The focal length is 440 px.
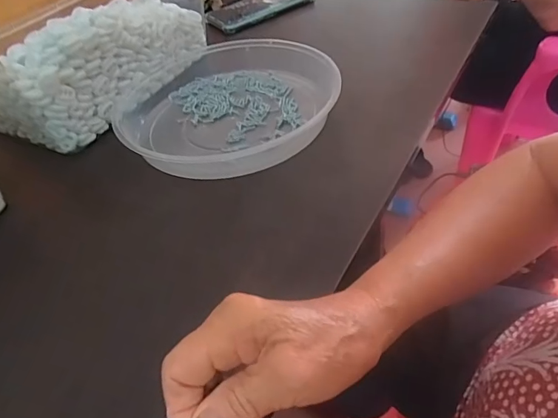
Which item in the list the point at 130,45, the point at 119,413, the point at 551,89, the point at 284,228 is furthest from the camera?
the point at 551,89

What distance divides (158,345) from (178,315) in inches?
1.01

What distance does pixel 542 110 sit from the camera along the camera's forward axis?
2.875 ft

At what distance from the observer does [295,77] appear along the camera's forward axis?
1.746 ft

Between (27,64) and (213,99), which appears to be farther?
(213,99)

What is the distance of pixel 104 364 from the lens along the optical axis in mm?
321

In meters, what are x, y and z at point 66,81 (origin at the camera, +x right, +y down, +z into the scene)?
(-0.215, -0.129, 0.444)

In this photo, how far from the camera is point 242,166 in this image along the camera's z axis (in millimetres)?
413

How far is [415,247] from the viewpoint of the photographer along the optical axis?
26.8cm

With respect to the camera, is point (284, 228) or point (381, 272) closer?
point (381, 272)

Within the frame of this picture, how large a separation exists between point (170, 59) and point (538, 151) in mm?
432

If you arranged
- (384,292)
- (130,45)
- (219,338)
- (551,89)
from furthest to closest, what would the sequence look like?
(551,89) > (130,45) > (384,292) > (219,338)

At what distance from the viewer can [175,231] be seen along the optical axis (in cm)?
37.4

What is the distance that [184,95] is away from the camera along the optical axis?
1.755 ft

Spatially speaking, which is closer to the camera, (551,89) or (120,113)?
(120,113)

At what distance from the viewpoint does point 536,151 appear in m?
0.303

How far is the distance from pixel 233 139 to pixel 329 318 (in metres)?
0.281

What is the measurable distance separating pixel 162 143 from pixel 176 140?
0.053ft

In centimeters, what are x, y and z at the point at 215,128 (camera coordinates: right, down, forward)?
(-7.0, -8.8, 48.0)

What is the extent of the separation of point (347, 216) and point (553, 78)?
2.150 ft

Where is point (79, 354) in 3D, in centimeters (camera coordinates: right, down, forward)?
(-14.7, 10.7, 32.3)

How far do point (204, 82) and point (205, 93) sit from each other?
0.029 m

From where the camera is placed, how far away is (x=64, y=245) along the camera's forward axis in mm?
398
